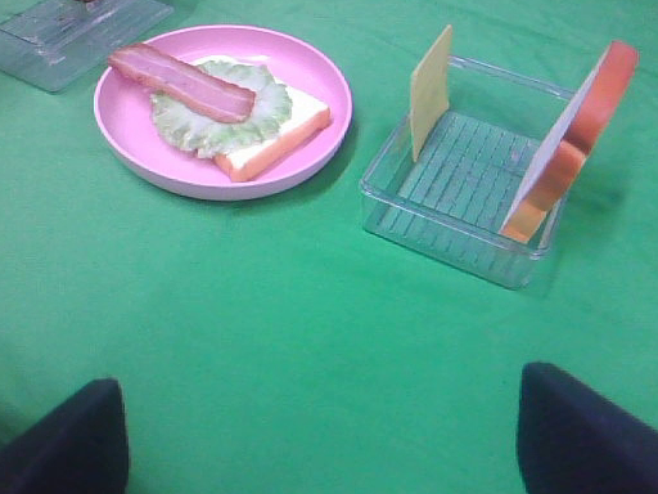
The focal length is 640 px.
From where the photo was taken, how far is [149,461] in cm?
35.2

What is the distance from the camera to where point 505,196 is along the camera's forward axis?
0.51m

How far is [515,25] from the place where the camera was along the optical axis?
0.69 meters

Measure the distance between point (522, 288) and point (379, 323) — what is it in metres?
0.11

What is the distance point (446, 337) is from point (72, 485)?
0.35 meters

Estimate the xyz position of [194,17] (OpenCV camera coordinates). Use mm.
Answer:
(-134, -230, 643)

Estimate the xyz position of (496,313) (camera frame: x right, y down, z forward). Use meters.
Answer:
(0.113, 0.045, 0.437)

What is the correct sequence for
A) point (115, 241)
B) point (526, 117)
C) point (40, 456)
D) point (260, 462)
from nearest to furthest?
point (40, 456) → point (260, 462) → point (115, 241) → point (526, 117)

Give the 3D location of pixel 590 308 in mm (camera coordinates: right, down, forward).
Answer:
(179, 42, 448)

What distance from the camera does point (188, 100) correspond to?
1.675ft

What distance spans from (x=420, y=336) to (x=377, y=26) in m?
0.37

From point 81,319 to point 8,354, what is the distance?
45 mm

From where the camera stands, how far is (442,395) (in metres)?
0.39

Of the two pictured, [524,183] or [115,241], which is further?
[524,183]

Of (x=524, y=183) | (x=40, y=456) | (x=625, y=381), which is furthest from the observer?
(x=524, y=183)

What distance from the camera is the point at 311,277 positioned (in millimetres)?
443

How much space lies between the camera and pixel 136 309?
16.29 inches

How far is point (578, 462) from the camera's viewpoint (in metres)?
0.10

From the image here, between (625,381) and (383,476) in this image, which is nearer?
(383,476)

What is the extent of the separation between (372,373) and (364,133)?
9.12 inches

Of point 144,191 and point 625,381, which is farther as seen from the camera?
point 144,191

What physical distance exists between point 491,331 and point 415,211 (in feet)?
0.31

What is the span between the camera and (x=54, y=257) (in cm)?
43.5
